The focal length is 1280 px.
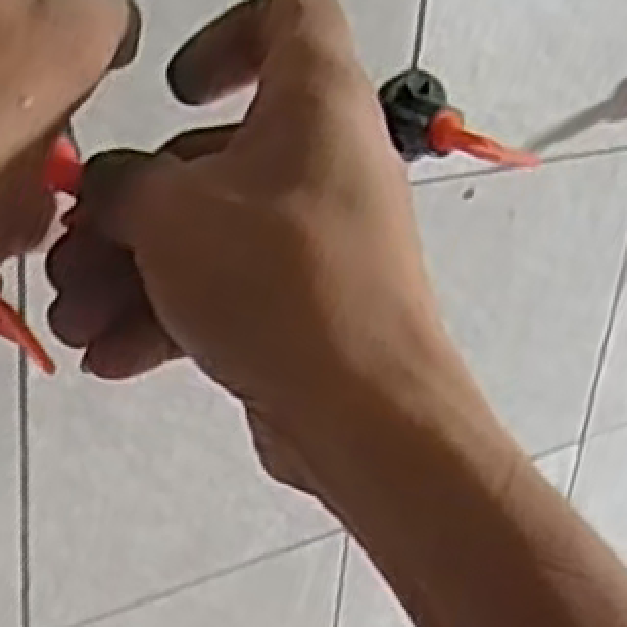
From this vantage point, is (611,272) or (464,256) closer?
(464,256)

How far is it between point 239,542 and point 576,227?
0.200 meters

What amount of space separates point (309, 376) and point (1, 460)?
0.181 metres

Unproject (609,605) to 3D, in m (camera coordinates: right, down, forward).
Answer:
(0.058, 0.057, 0.246)

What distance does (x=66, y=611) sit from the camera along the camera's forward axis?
45.3cm

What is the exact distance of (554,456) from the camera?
62.6 cm

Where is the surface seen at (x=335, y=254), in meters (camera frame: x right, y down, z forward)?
(0.005, -0.012, 0.267)

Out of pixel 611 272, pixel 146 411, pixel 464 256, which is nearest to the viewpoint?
pixel 146 411

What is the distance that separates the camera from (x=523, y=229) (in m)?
0.533

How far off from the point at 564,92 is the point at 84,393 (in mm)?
228

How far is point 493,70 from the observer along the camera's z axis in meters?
0.485

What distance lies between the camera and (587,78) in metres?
0.520

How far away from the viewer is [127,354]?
32.0 centimetres

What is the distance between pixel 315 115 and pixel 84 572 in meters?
0.229

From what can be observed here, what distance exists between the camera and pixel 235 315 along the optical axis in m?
0.267

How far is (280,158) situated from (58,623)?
0.241m

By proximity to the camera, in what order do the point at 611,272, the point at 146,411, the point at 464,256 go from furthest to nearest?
the point at 611,272 > the point at 464,256 > the point at 146,411

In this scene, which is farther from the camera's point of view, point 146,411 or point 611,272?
point 611,272

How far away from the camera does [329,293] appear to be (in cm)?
26.3

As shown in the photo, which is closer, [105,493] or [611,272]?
[105,493]

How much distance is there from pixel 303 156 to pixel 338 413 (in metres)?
0.057

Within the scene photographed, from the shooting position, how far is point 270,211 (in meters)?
0.269

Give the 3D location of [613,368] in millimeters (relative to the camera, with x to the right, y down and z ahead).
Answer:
(146, 27, 621)
